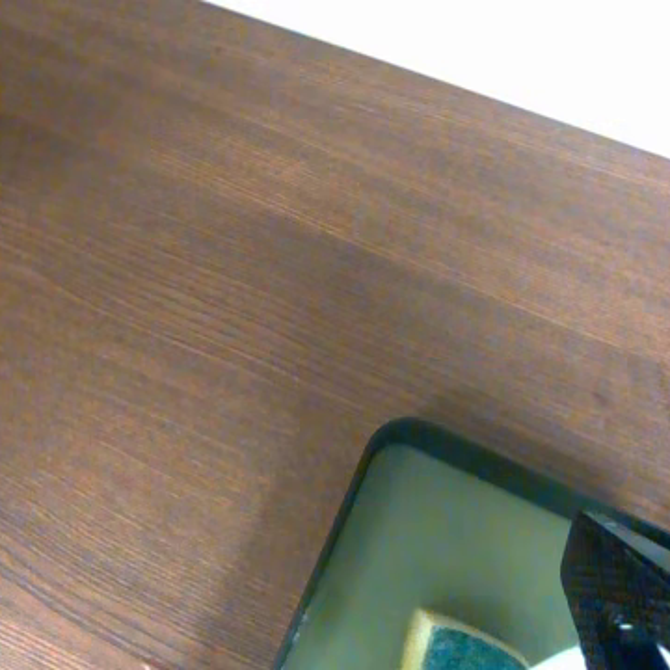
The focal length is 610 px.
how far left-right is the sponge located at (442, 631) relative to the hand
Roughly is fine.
Right 9 centimetres

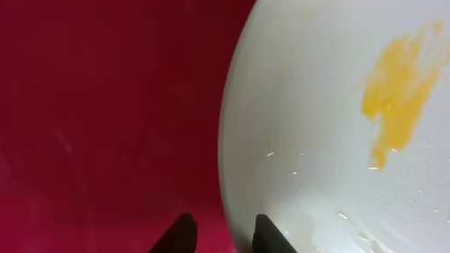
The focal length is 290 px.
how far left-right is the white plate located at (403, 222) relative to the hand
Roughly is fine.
Right 7 centimetres

